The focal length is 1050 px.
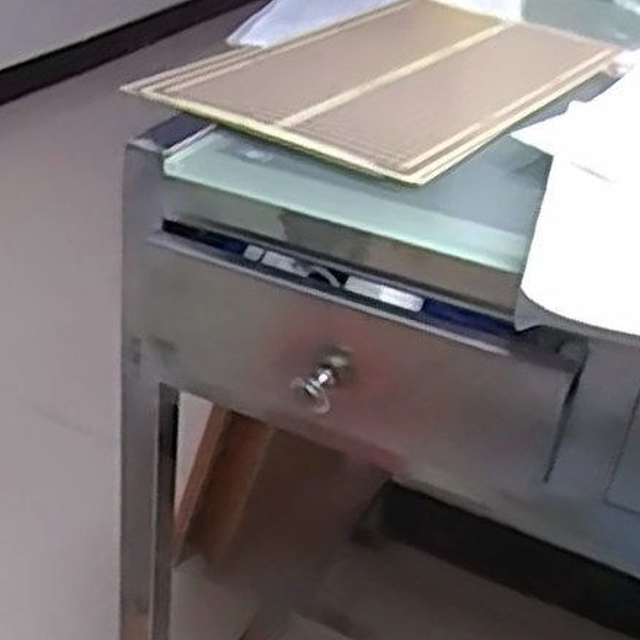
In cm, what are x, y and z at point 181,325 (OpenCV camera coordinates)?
(-8.2, 0.3, 61.4)

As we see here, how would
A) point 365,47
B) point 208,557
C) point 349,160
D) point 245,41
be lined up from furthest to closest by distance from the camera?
point 208,557 → point 365,47 → point 245,41 → point 349,160

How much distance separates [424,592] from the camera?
53.35 inches

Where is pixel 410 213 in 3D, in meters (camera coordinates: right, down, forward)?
(0.047, -0.056, 0.568)

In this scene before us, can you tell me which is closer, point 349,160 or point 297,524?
point 349,160

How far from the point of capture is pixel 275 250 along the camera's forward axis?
0.61 meters

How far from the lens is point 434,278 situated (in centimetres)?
56.8

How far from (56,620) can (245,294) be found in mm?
1562

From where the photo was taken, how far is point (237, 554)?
4.485 feet

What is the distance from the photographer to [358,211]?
1.866 feet

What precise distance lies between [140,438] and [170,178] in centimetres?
20.0

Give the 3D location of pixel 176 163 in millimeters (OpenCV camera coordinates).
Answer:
(-83, -89, 603)

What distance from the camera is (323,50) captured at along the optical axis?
1.02 meters

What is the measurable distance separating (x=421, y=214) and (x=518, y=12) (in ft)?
1.43

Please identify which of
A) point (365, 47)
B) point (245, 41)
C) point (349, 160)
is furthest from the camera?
point (365, 47)

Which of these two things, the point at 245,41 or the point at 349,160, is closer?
the point at 349,160

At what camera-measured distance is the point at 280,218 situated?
598 millimetres

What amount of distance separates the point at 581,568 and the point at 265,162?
931mm

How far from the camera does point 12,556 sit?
204.4cm

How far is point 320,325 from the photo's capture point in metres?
0.59

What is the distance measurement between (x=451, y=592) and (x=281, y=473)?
0.888 ft

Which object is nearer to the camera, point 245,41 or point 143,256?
point 143,256

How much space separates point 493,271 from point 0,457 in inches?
71.45
